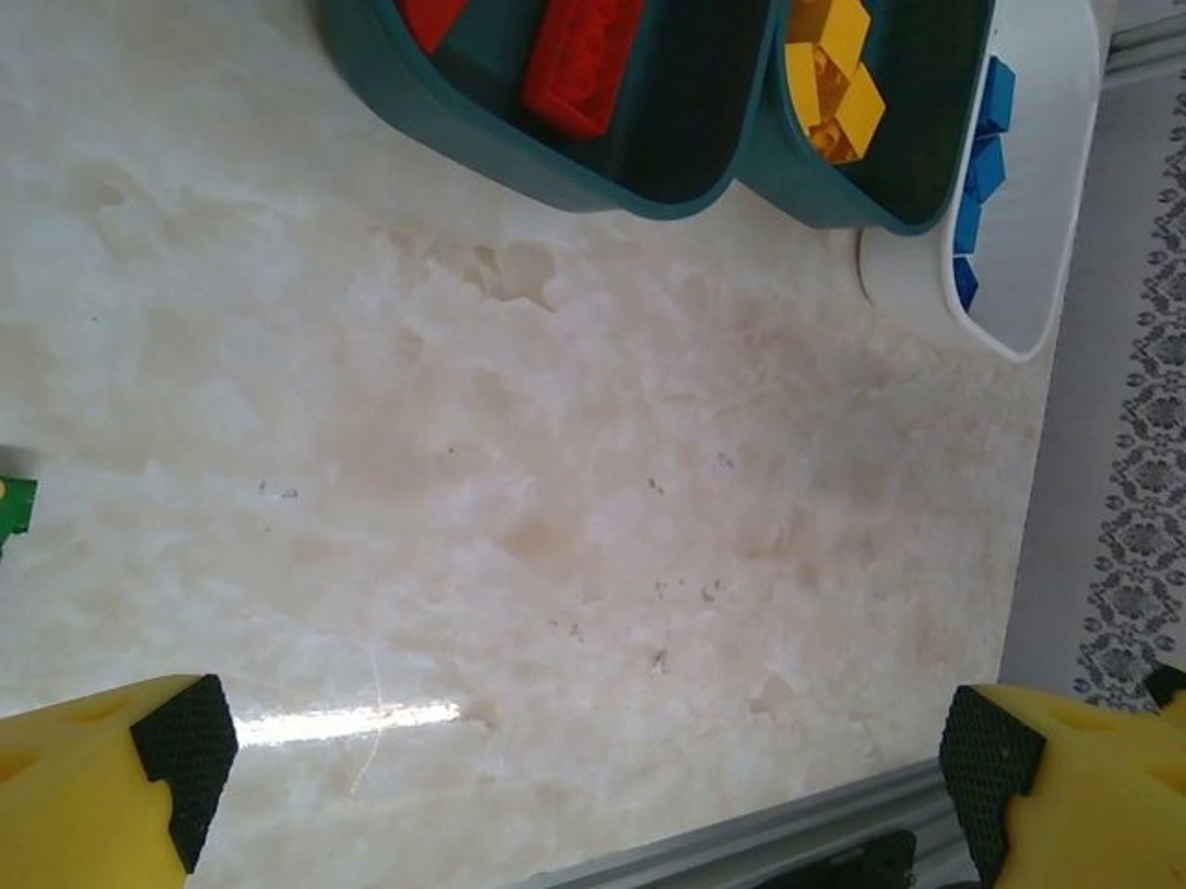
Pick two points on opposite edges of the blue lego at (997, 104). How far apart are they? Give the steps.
True span: about 4.9 cm
Opposite edges: (992, 134), (1005, 63)
Apparent span = sqrt((1005 - 992)^2 + (134 - 63)^2) = 72 px
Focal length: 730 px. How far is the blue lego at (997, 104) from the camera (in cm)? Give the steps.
Distance = focal length * true span / apparent span = 730 * 4.9 / 72 = 49.7 cm
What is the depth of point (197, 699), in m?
0.09
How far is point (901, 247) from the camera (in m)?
0.42
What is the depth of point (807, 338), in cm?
43.4
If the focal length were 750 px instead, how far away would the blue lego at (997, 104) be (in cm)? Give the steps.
Distance = focal length * true span / apparent span = 750 * 4.9 / 72 = 51.0 cm
